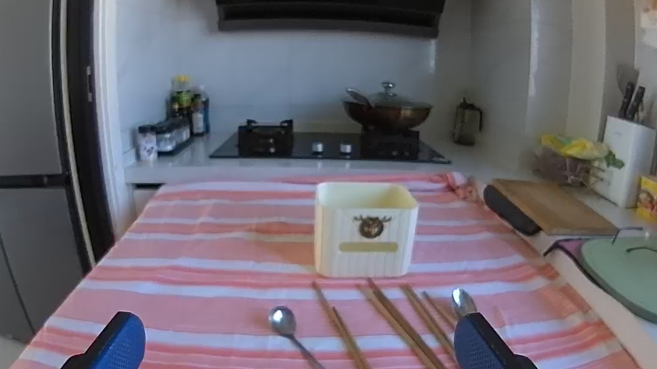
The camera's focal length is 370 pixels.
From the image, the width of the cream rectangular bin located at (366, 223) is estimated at 16.3 cm.
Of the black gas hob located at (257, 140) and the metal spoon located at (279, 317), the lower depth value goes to the metal spoon.
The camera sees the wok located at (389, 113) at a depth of 112.9 cm.
